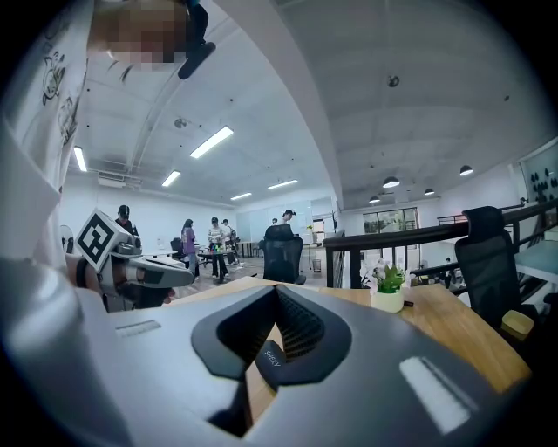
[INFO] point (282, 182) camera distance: 501cm
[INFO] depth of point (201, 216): 531cm
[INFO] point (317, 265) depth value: 323cm
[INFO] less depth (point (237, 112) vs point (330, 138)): point (330, 138)
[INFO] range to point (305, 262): 385cm
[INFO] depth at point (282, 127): 289cm
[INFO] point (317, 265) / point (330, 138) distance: 288cm
